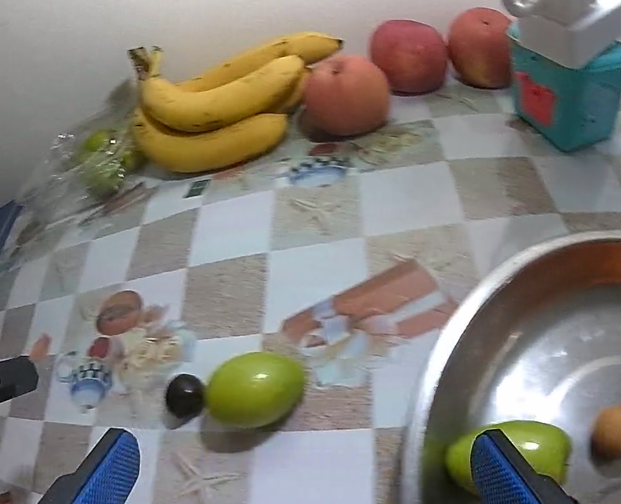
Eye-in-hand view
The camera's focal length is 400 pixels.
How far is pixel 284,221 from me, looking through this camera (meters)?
Approx. 0.289 m

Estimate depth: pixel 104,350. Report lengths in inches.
Approx. 10.8 in

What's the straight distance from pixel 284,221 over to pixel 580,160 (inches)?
Approx. 9.2 in

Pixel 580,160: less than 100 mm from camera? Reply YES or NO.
NO

